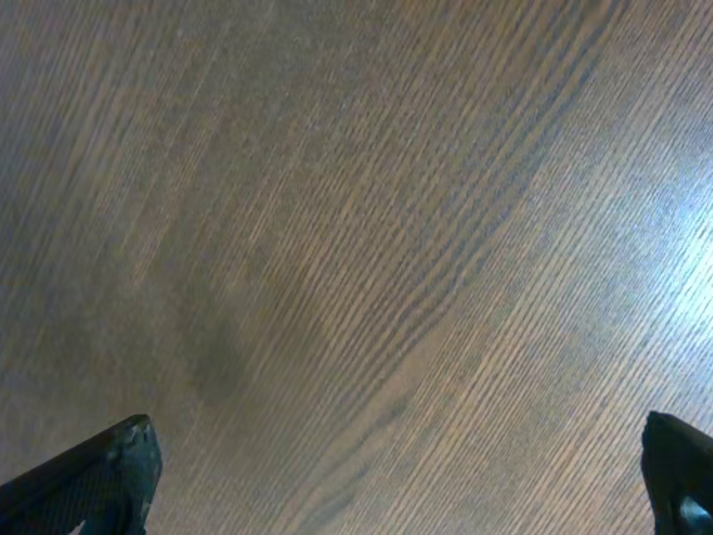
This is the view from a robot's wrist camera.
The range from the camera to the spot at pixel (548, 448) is 0.204 metres.
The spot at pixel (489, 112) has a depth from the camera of 0.195 metres.
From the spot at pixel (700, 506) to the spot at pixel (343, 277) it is 0.156 metres.
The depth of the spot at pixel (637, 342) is 0.194 metres.
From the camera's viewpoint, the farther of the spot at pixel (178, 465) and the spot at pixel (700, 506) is the spot at pixel (178, 465).
